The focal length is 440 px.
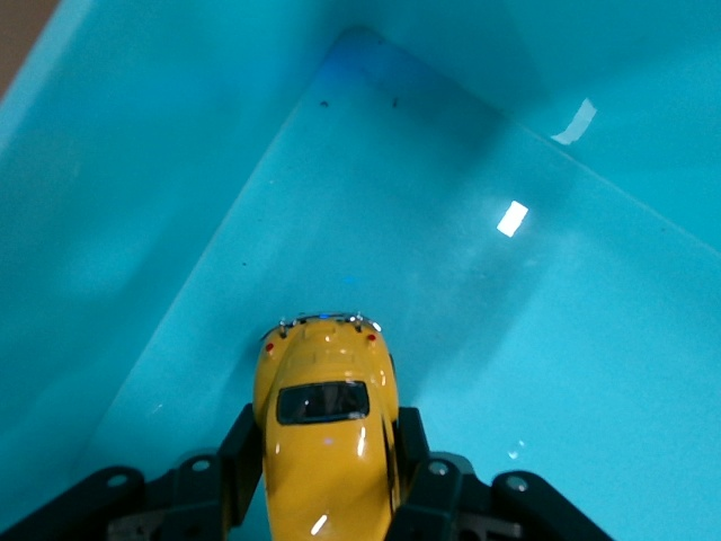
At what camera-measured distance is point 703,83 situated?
117 millimetres

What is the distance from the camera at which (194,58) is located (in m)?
0.101

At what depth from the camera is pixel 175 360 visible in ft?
0.580

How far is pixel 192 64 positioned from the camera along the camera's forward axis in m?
0.102

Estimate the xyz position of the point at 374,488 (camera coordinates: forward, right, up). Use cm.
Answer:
(12.2, 0.3, -6.1)

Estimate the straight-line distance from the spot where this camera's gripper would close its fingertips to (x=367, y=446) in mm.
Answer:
44

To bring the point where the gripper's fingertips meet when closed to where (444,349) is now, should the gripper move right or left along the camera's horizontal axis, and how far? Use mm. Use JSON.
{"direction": "right", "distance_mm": 44}

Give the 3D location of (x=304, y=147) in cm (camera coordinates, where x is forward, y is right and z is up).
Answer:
(17.5, -2.4, 5.0)

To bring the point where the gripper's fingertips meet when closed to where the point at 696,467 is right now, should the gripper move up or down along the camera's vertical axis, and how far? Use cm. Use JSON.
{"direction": "down", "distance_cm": 2.2}

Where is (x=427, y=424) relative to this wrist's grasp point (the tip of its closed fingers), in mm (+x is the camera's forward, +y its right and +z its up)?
(15, 37, -3)

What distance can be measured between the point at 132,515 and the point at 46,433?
58 mm

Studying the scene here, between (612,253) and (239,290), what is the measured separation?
153mm

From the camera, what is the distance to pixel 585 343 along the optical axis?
179mm

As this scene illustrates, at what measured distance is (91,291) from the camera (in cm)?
11.5

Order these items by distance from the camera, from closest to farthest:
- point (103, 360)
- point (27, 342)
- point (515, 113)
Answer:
point (27, 342) → point (103, 360) → point (515, 113)

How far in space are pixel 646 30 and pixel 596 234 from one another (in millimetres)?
85

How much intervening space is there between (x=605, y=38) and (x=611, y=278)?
9.7 centimetres

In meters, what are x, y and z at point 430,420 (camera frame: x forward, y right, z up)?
(0.179, 0.028, -0.061)

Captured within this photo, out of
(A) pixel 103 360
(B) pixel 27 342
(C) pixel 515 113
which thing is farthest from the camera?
(C) pixel 515 113

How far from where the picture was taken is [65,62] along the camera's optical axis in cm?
7.1

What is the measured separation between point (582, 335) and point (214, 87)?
0.536 ft

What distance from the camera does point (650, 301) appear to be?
0.587 feet

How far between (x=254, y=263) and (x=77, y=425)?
8.6 centimetres

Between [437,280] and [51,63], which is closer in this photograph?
[51,63]

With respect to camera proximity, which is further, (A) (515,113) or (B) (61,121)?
(A) (515,113)

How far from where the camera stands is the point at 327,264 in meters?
0.177
